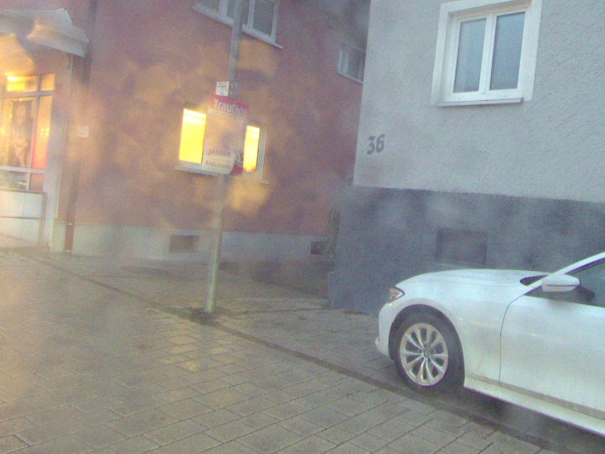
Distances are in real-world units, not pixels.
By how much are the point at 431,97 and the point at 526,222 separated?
2.10 meters

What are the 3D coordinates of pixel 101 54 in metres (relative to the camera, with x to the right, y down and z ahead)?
(-3.51, -2.96, 10.53)

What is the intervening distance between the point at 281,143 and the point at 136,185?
394 cm

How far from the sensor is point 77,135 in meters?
10.3

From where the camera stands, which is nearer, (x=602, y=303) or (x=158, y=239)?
(x=602, y=303)

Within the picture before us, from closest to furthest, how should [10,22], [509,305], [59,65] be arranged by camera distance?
[509,305] → [10,22] → [59,65]

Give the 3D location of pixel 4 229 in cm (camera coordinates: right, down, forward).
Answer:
(-552, 4, 1141)

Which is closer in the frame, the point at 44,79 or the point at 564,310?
the point at 564,310

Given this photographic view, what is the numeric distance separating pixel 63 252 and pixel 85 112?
236 cm

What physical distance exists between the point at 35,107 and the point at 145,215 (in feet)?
12.6

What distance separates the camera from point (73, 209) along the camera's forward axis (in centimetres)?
1036

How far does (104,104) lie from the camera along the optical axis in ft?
34.9

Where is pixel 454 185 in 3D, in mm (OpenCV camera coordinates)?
(1863, -493, 6690)

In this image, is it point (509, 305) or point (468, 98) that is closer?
point (509, 305)

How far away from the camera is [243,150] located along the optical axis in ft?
22.4

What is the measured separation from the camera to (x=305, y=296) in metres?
9.56

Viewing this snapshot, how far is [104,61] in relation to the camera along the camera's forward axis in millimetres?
10589

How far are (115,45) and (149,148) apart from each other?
188 centimetres

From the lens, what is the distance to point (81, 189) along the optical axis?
10.5 meters

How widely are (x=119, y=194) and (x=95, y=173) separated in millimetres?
575

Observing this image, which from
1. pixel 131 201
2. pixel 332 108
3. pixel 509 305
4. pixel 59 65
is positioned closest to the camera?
pixel 509 305

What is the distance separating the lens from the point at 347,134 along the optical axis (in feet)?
51.8

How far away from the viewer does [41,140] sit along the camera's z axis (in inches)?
413
